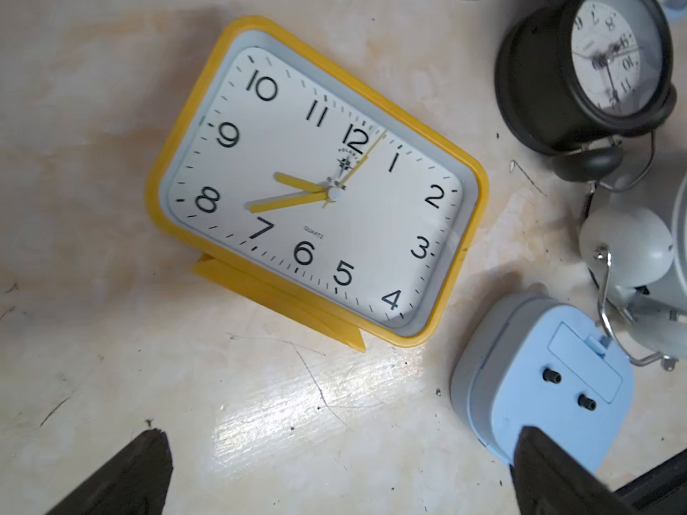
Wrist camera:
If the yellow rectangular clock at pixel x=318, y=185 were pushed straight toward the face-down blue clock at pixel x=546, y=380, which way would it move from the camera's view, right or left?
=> right
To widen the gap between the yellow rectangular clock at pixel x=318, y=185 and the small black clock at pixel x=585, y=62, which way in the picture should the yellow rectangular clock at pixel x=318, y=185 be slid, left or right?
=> left
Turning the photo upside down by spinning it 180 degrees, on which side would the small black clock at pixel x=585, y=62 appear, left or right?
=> left
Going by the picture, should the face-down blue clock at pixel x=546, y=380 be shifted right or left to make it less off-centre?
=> left
